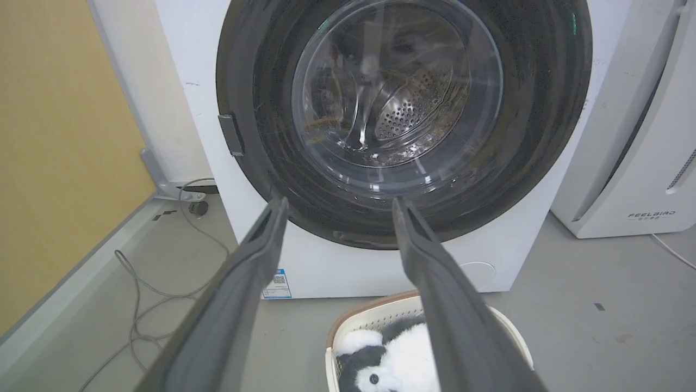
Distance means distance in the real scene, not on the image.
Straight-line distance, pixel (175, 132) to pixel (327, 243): 79.3 cm.
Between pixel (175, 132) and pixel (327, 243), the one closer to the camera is pixel (327, 243).
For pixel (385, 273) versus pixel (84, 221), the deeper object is pixel (84, 221).
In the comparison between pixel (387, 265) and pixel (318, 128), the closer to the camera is pixel (318, 128).
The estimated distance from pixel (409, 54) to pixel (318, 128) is 17.4 cm.
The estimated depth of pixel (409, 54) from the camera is 37.2 cm.
